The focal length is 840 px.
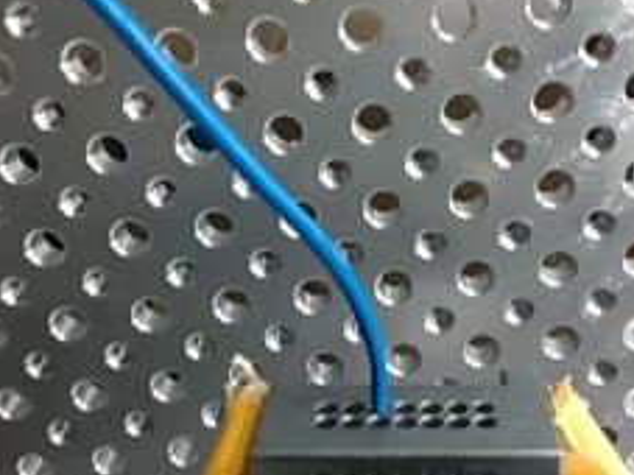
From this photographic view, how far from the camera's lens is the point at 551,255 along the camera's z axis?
20.5cm

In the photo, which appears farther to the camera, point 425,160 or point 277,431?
point 425,160

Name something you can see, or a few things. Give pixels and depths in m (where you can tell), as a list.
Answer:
- connector (406,454): 0.108 m
- cable (216,132)

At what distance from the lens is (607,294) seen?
204mm

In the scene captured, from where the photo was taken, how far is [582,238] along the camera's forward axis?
0.645 ft

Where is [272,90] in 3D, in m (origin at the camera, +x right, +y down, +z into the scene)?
(-0.010, -0.032, 0.190)

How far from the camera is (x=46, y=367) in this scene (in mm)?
219

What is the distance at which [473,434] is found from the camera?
0.111 m

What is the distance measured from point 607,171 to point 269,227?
8.0 centimetres

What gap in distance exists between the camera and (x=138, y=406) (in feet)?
0.721

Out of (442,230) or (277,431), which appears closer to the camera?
(277,431)

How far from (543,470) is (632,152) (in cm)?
10.6

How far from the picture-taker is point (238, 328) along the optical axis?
0.210 meters

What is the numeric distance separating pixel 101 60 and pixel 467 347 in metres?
0.110

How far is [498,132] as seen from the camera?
0.622 feet

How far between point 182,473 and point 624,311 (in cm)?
12.3

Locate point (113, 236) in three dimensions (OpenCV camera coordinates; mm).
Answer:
(-48, 0, 204)

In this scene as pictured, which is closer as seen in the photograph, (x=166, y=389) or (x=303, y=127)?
(x=303, y=127)
